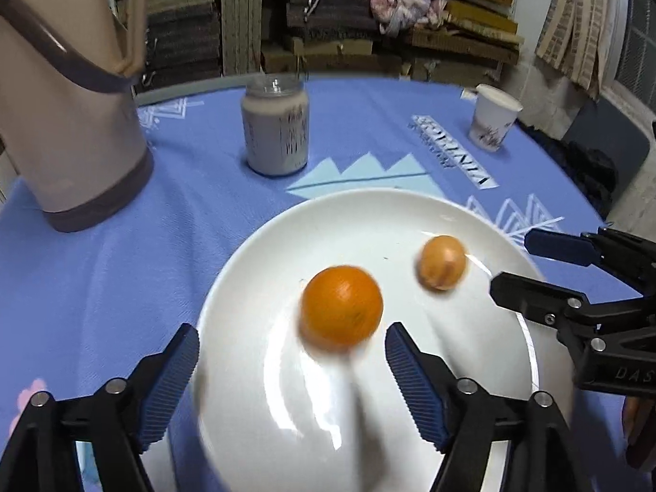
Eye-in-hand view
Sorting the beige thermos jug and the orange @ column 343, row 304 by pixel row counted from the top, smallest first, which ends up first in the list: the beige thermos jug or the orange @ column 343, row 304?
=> the beige thermos jug
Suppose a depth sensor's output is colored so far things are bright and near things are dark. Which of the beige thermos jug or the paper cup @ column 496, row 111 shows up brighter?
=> the paper cup
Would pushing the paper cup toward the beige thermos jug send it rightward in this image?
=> no
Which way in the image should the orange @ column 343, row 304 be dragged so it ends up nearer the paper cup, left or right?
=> right
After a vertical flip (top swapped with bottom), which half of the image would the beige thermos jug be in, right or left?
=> left
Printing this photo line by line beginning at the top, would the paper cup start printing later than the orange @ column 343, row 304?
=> no
